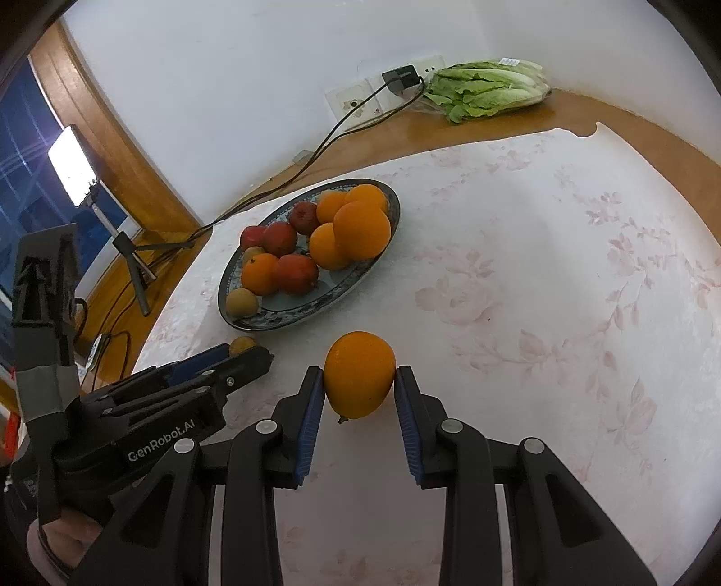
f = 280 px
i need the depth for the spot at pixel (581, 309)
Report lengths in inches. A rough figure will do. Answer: 4 in
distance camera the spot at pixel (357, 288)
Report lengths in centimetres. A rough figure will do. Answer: 19 cm
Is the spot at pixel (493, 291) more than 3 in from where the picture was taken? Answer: yes
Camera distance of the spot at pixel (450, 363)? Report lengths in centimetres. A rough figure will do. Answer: 13 cm
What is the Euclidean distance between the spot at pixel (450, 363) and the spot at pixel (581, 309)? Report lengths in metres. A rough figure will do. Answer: 0.08 m
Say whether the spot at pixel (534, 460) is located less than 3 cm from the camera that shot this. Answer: no
